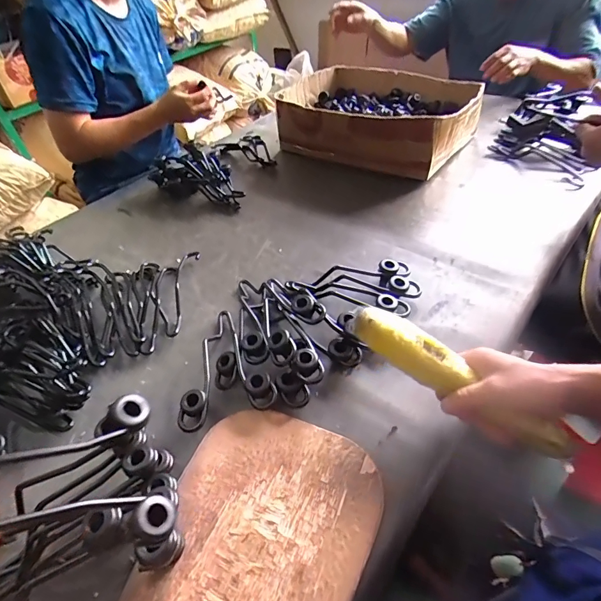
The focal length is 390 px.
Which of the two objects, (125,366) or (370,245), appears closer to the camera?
(125,366)

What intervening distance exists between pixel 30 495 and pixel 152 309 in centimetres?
29.5

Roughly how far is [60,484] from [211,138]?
6.653ft

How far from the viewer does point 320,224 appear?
0.780m

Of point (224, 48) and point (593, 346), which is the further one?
point (224, 48)

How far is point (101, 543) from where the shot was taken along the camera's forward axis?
0.334 m

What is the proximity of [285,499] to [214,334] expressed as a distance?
265 millimetres

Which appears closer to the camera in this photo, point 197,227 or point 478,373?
point 478,373

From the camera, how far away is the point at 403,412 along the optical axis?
18.57 inches

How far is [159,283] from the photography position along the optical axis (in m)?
0.698

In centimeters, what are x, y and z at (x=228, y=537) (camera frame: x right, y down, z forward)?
(-7.1, 23.4, 38.4)

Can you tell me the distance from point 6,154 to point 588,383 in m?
1.977

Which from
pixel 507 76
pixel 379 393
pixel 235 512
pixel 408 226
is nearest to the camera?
pixel 235 512

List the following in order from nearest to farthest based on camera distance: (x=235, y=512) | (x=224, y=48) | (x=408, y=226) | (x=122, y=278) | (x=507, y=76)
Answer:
1. (x=235, y=512)
2. (x=122, y=278)
3. (x=408, y=226)
4. (x=507, y=76)
5. (x=224, y=48)

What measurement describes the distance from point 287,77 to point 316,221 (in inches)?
74.62

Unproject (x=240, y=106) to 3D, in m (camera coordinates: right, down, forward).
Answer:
(-0.344, -1.110, 2.223)

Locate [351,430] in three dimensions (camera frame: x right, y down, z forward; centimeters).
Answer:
(6.1, 15.5, 46.5)

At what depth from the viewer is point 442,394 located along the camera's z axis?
428 millimetres

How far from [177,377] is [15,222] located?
1538mm

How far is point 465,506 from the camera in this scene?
1.787ft

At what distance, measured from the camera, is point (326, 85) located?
108.3 centimetres

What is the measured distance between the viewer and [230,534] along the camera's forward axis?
0.386 m

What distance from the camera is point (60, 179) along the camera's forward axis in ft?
5.806
